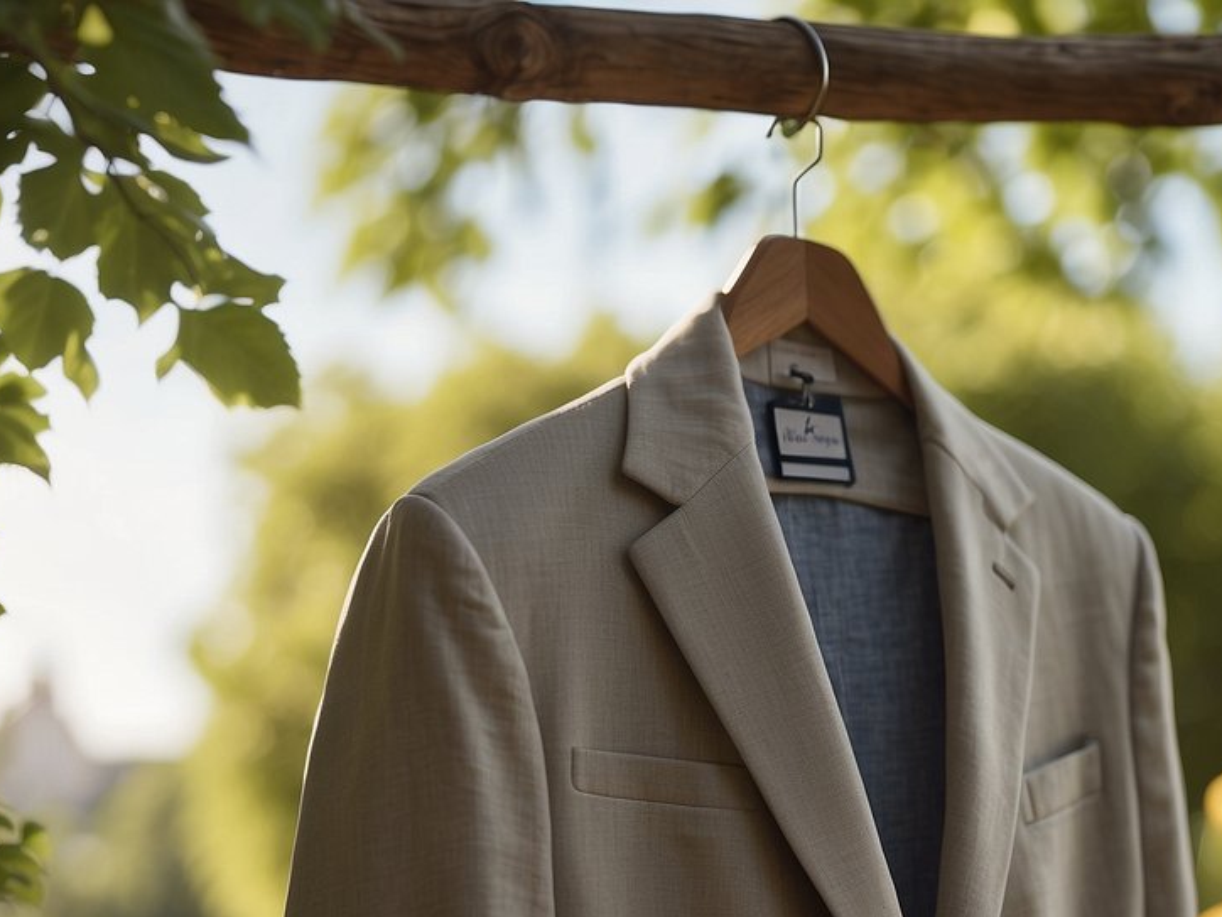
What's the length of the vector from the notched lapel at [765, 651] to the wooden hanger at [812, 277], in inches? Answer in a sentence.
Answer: Measured in 3D, the distance from the notched lapel at [765, 651] to the wooden hanger at [812, 277] is 9 inches.
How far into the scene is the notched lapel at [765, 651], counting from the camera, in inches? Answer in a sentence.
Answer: Seen from the camera, the notched lapel at [765, 651] lies at a depth of 44 inches.
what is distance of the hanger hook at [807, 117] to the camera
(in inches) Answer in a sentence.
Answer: From the lens, the hanger hook at [807, 117] is about 49 inches away.
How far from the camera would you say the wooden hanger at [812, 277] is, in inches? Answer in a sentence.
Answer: Looking through the camera, the wooden hanger at [812, 277] is about 48 inches away.
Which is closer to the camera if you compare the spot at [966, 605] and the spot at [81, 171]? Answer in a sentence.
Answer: Of the spot at [966, 605] and the spot at [81, 171], nearest the camera position is the spot at [81, 171].
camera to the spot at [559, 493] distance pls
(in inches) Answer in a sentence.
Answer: From where the picture was taken, the spot at [559, 493] is about 44 inches away.
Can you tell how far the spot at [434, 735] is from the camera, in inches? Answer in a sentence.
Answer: The distance from the camera to the spot at [434, 735] is 41 inches.
